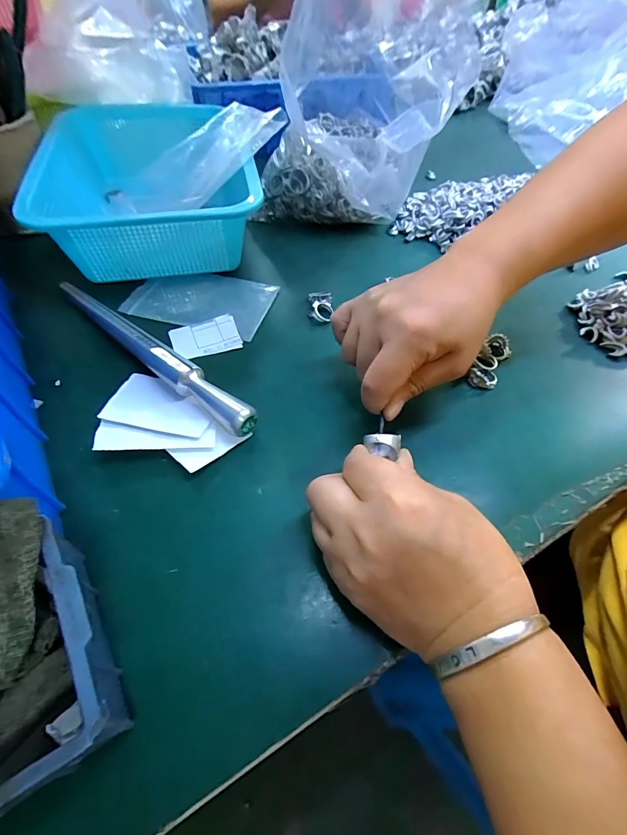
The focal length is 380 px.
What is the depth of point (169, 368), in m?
0.29
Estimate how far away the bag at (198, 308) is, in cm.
35.4
